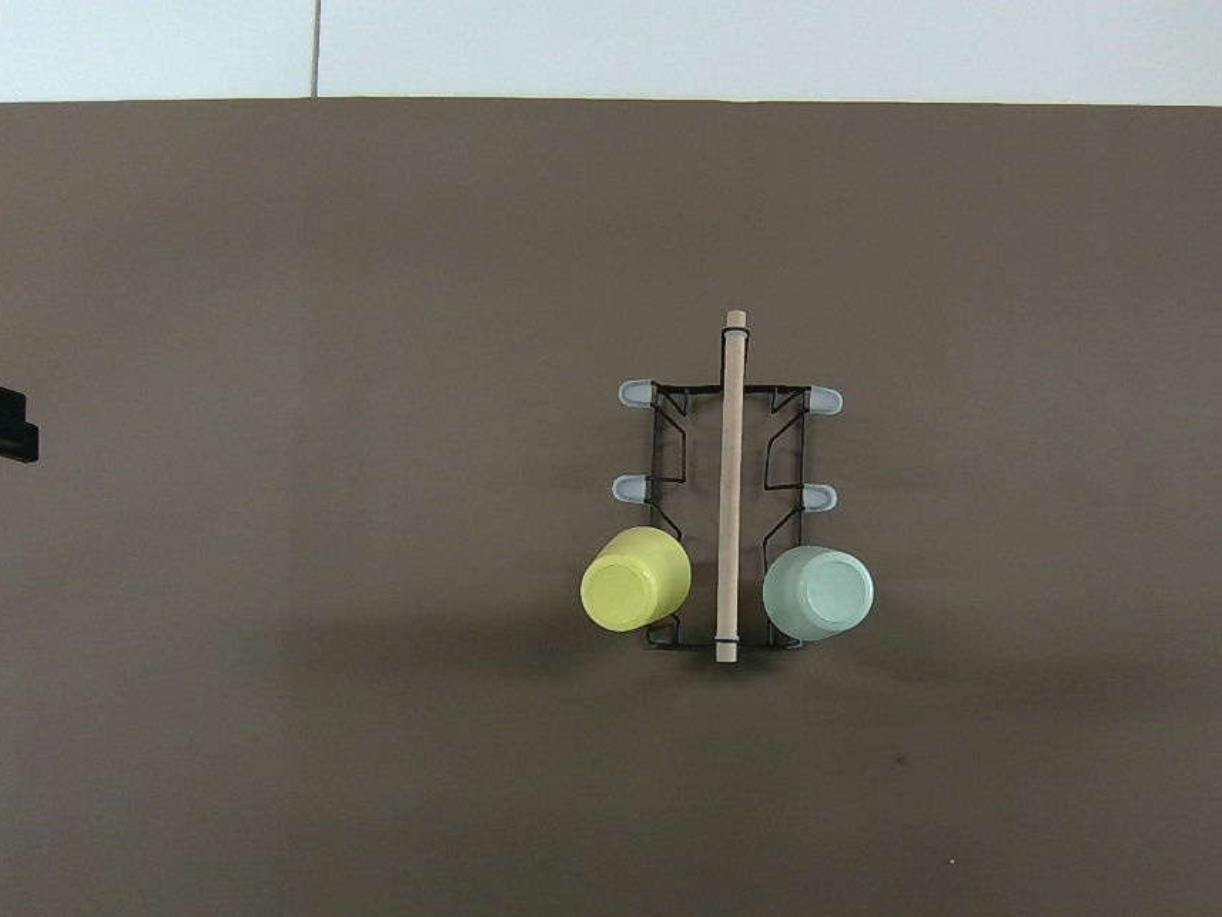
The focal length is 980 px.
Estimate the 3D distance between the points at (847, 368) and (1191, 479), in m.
0.32
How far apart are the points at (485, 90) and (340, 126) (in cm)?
13.6
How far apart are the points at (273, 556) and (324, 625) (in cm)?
7.5
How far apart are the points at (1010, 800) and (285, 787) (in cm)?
61.2
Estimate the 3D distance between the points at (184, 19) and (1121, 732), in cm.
107.0
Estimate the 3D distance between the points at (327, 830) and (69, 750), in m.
0.23
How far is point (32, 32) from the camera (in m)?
0.92
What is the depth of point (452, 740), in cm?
83.8
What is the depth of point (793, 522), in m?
0.84
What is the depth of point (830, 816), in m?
0.83
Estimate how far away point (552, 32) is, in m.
0.91
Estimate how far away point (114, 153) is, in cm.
89.7
